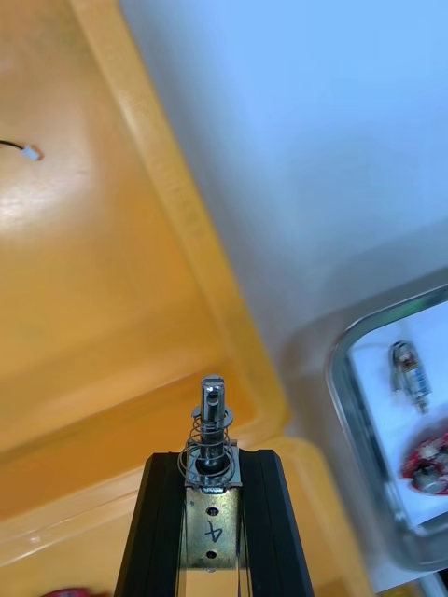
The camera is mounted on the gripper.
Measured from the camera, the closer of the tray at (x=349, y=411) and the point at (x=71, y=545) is the tray at (x=349, y=411).
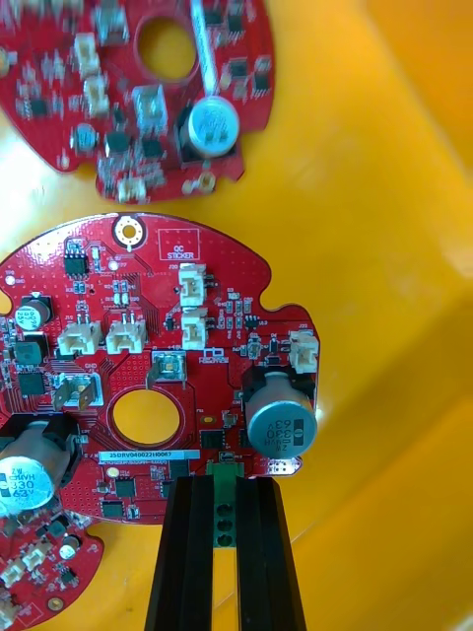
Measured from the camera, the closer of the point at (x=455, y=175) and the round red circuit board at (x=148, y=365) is the round red circuit board at (x=148, y=365).
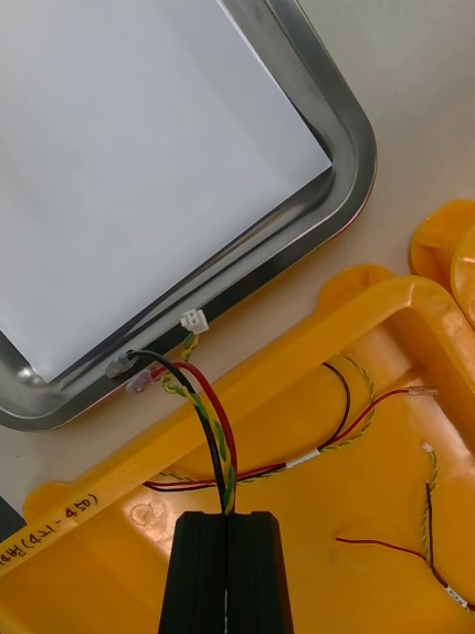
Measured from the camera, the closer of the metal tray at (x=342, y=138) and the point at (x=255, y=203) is the metal tray at (x=342, y=138).
